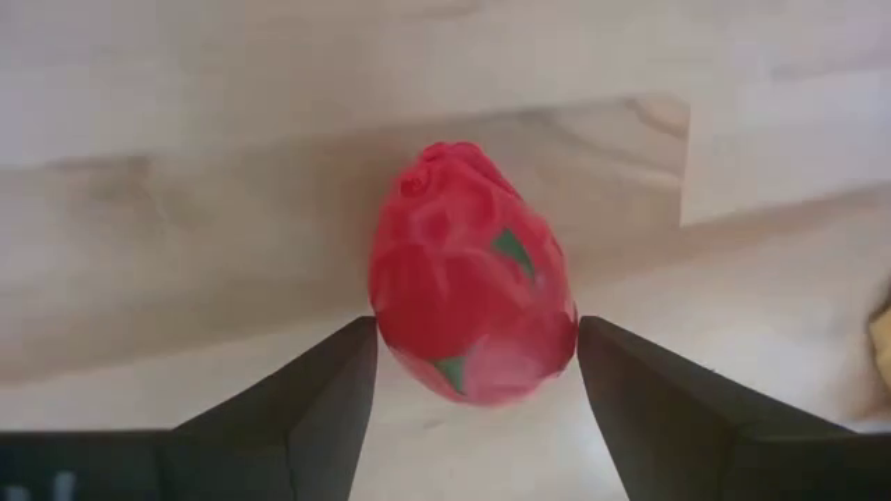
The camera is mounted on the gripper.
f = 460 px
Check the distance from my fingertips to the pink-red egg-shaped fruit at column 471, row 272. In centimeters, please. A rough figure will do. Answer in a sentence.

The straight-line distance between the gripper tips and the pink-red egg-shaped fruit at column 471, row 272 is 2 centimeters.

